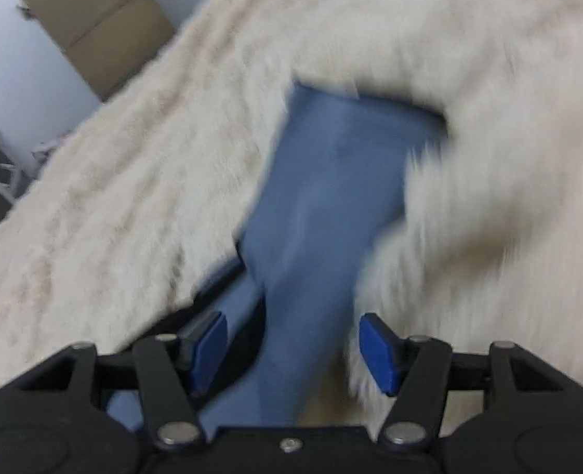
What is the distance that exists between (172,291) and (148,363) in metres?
0.303

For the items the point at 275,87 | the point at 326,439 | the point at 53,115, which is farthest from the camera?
the point at 53,115

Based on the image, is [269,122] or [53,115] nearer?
[269,122]

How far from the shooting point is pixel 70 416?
51 millimetres

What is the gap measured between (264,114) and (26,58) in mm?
1490

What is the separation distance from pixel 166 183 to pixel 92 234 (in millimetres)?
153

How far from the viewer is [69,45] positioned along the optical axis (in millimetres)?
1010

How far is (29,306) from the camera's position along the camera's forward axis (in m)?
0.516

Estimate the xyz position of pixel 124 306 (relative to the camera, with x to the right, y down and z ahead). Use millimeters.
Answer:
(-190, 80, 403)

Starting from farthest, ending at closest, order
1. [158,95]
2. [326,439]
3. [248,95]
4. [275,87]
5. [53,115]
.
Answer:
[53,115], [158,95], [248,95], [275,87], [326,439]

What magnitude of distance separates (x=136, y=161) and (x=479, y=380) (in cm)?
62.9

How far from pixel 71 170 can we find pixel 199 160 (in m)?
0.445

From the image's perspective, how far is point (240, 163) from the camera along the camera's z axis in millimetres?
401

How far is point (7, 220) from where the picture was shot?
856 millimetres

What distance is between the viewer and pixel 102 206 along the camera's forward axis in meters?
0.571

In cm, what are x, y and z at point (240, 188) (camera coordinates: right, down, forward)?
(-5.1, -4.9, 38.0)

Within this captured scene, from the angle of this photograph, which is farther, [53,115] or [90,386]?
[53,115]

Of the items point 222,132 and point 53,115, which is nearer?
point 222,132

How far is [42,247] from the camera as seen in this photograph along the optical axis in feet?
1.885

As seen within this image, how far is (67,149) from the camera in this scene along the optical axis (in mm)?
830

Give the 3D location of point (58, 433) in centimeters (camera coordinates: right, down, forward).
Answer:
(-3.6, 3.1, 4.6)

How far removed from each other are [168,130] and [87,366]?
2.001ft

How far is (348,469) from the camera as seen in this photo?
46mm
